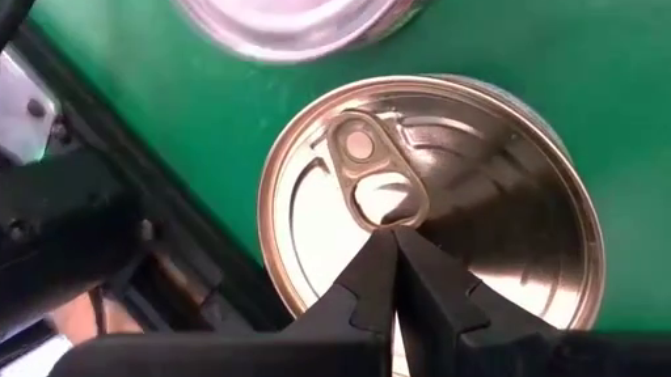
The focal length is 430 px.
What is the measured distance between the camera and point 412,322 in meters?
0.084

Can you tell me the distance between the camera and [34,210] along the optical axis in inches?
5.98

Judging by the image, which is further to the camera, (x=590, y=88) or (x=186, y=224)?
(x=186, y=224)

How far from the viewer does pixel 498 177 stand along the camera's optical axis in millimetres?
100

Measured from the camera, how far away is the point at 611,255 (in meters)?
0.121

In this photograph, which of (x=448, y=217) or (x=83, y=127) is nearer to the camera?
(x=448, y=217)

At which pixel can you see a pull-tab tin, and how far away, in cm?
(489, 198), 10.2 cm

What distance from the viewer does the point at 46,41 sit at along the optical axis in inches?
7.77

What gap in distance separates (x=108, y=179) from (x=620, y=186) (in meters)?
0.184

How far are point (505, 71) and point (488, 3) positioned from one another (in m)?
0.019

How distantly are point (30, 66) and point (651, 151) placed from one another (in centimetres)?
23.7

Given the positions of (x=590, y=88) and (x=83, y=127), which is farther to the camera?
(x=83, y=127)

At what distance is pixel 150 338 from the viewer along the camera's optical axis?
37mm

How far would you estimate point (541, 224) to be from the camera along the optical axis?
0.100 meters

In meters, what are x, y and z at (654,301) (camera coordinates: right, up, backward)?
(0.095, -0.034, -0.120)

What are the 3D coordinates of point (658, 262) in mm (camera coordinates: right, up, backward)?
(93, -21, -116)

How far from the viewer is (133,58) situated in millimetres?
178

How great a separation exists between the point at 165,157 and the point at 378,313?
153 millimetres
